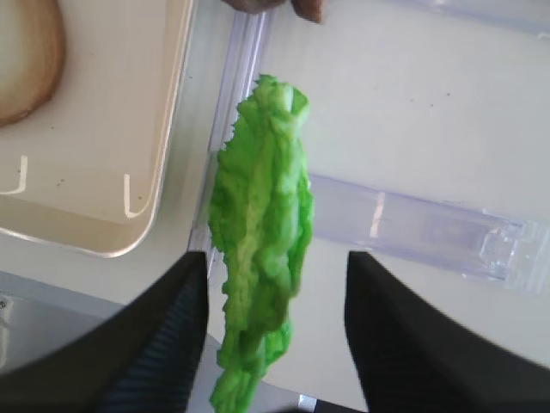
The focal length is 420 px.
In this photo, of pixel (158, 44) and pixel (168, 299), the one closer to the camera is pixel (168, 299).
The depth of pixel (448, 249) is 22.8 cm.
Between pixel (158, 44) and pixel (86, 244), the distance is 11.1 cm.
